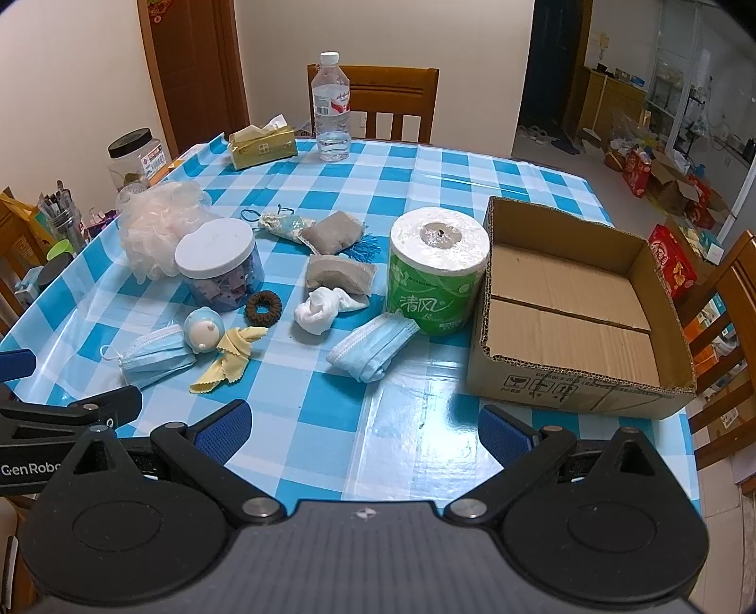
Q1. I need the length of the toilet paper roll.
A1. about 130 mm

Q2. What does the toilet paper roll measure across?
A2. about 89 mm

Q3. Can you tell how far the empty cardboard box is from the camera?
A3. about 384 mm

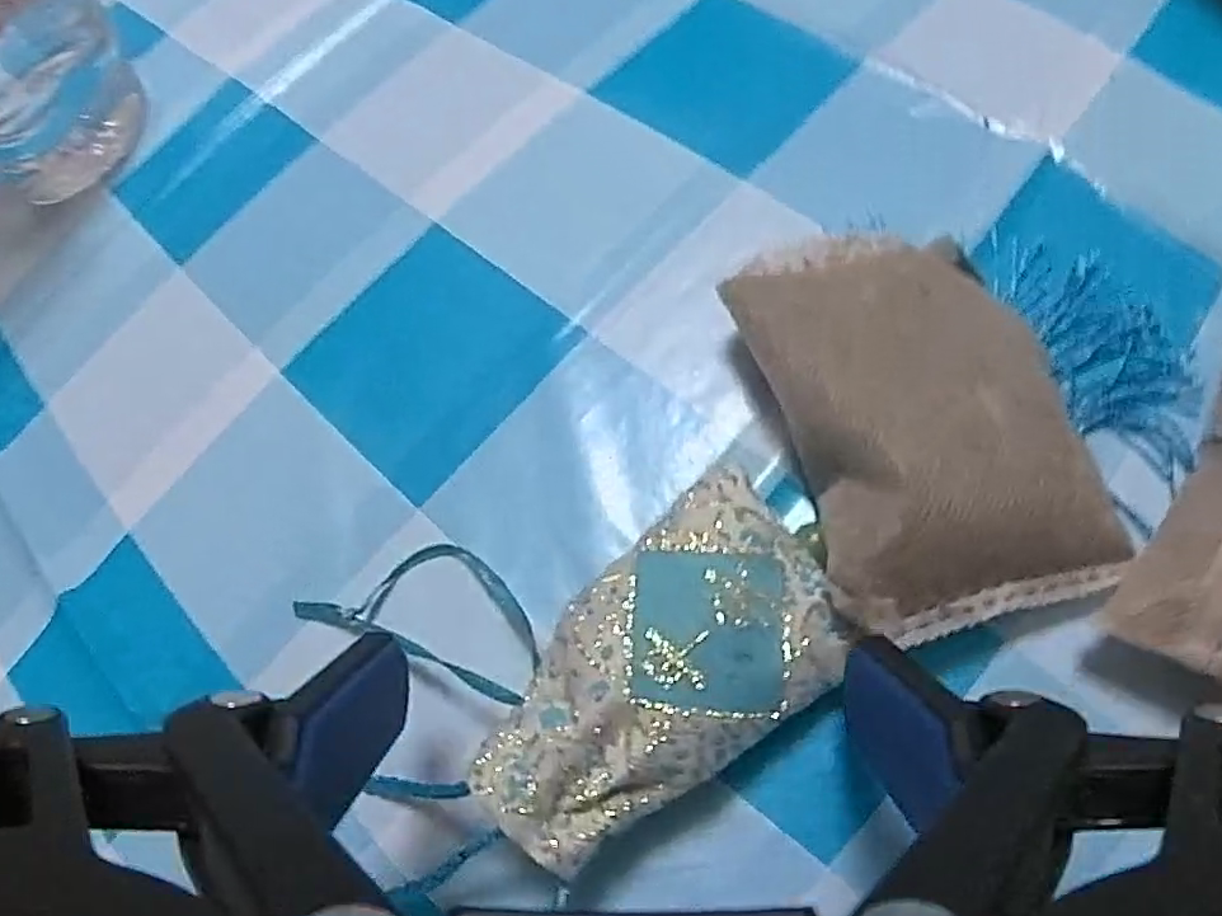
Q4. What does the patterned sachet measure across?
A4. about 40 mm

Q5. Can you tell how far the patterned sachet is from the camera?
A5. about 159 mm

